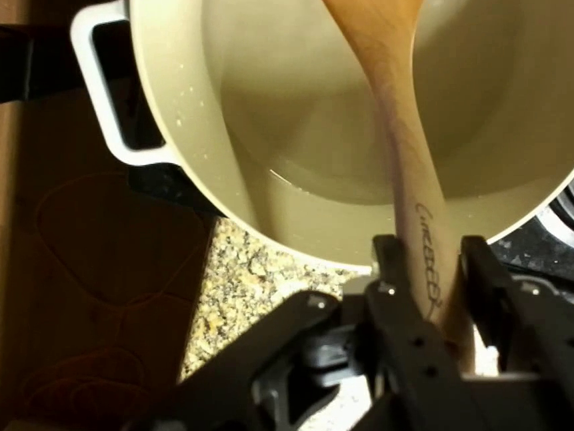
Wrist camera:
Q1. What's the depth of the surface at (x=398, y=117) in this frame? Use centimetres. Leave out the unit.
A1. 18

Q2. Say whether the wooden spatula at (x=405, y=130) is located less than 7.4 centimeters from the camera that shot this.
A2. no

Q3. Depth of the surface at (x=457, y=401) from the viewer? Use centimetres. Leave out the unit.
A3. 8

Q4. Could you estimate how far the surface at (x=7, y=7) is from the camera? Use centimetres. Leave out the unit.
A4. 124

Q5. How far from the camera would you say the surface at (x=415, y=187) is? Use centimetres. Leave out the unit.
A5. 16

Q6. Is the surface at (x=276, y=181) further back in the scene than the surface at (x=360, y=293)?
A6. yes

